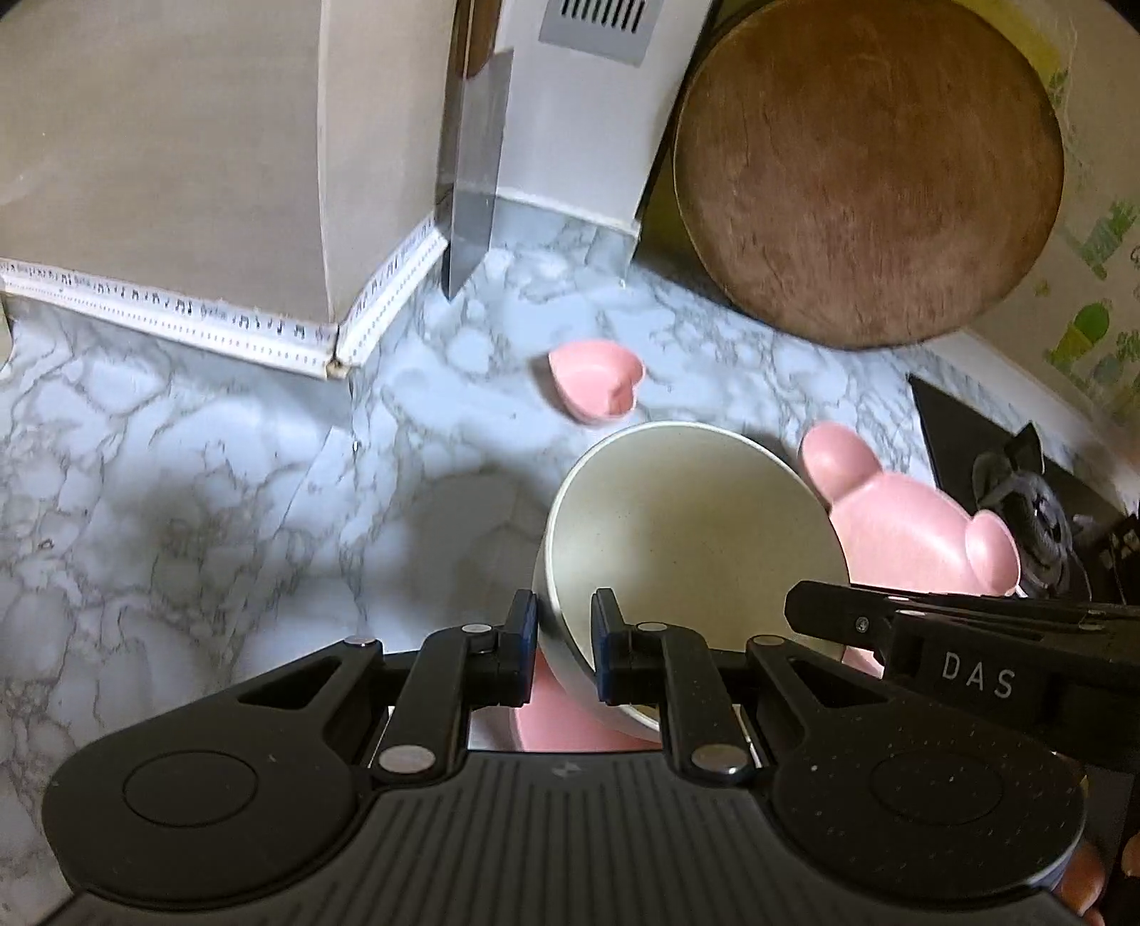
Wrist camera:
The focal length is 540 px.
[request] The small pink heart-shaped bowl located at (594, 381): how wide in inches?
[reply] 2.6 in.
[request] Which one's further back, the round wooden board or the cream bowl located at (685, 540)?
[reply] The round wooden board.
